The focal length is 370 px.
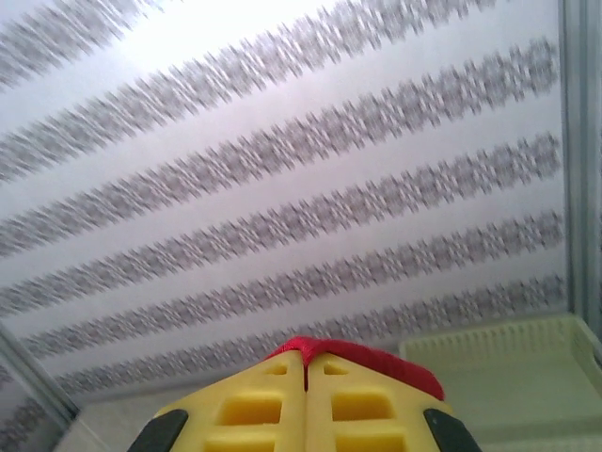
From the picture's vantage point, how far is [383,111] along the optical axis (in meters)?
0.564

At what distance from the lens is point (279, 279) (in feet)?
2.386

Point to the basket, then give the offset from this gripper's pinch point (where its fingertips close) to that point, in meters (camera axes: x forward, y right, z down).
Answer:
(499, 344), offset (0.552, 0.347, 0.165)

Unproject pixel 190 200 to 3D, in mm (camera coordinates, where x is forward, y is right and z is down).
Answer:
(665, -199, -54)

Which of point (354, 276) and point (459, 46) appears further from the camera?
point (354, 276)

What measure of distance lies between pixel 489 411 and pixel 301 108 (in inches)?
22.40

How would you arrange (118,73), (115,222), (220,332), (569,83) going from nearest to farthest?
(569,83) < (118,73) < (115,222) < (220,332)

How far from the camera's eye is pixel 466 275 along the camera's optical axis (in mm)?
683

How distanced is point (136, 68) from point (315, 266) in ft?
1.465

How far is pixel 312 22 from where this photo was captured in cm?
51.8

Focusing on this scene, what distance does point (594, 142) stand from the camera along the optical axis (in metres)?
0.519

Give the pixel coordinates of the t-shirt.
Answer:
(376, 358)

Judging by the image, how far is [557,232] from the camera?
62.5 cm

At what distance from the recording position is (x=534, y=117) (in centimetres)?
54.5

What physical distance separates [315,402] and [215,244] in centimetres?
65.8

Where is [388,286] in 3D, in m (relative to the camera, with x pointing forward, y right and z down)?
(0.712, 0.169, 0.109)

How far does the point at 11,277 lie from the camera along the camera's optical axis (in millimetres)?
780

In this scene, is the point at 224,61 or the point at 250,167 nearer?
the point at 224,61

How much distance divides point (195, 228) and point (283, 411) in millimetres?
657
